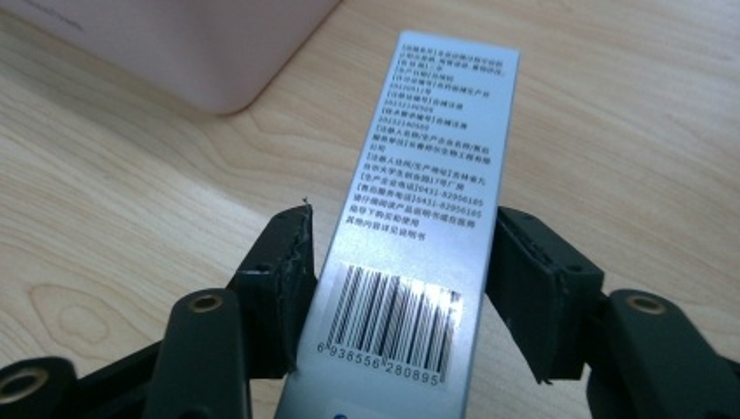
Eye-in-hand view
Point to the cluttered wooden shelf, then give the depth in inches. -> not in the image
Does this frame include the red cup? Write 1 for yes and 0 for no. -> 0
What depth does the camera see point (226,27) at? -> 6 inches
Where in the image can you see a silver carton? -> (419,227)
